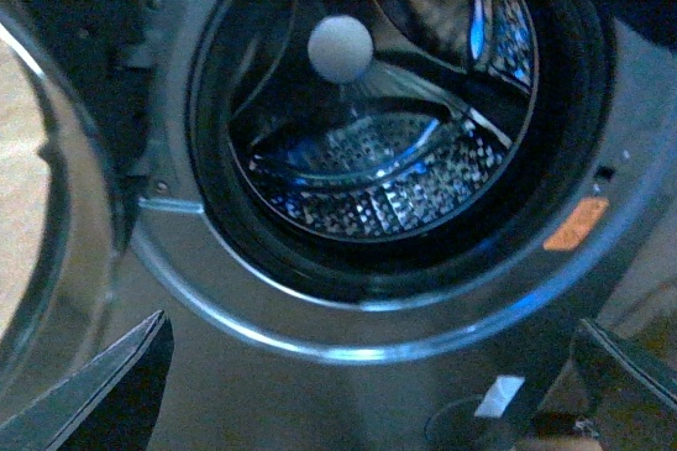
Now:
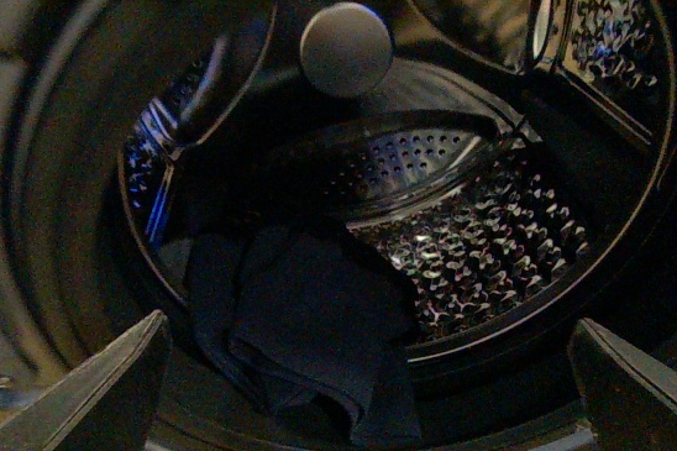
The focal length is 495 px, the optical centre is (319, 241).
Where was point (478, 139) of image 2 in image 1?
[437, 122]
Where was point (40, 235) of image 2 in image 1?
[210, 90]
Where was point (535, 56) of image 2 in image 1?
[474, 59]
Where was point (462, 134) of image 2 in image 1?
[425, 118]
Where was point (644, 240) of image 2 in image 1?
[527, 141]
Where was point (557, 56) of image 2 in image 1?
[490, 59]
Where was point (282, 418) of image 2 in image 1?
[310, 254]
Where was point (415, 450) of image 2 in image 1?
[394, 277]
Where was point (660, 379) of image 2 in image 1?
on the gripper
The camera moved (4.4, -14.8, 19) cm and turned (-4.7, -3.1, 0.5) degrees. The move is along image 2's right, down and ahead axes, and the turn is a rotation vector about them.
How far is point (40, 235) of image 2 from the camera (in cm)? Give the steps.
Same point in image 1: (210, 90)
Lens distortion: small
Without the rotation = (210, 90) rotated by (4.7, 3.1, -0.5) degrees = (234, 47)
Parallax in x = 234 − 40 = 194 px
Pixels from centre = 234 − 319 = -85 px
Depth = (focal length × move right − pixels from centre × move ahead) ÷ parallax = (495 × 4.4 − (-85) × 19) ÷ 194 = (2178 − (-1615)) ÷ 194 = 3793 ÷ 194 = 19.6 cm
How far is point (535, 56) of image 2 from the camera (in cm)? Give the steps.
Same point in image 1: (474, 59)
Lens distortion: small
Without the rotation = (474, 59) rotated by (4.7, 3.1, -0.5) degrees = (508, 6)
Parallax in y = 6 − 56 = -50 px
Pixels from centre = 6 − 241 = -235 px
Depth = (focal length × move down − pixels from centre × move ahead) ÷ parallax = (495 × (-14.8) − (-235) × 19) ÷ (-50) = (-7326 − (-4465)) ÷ (-50) = -2861 ÷ (-50) = 57.2 cm
